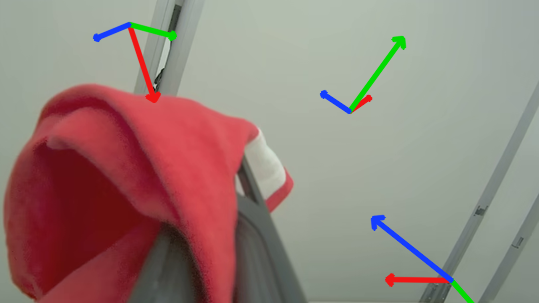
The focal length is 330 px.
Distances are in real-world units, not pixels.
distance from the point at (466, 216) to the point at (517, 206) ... 14.8 centimetres
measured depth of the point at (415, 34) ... 77.7 centimetres
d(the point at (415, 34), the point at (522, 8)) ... 36.2 centimetres
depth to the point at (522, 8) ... 89.7 centimetres
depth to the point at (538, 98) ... 108.1 centimetres
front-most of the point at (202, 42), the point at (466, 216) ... the point at (202, 42)
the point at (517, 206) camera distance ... 114.5 centimetres
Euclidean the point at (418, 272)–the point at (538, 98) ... 66.1 centimetres
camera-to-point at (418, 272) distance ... 118.3 centimetres
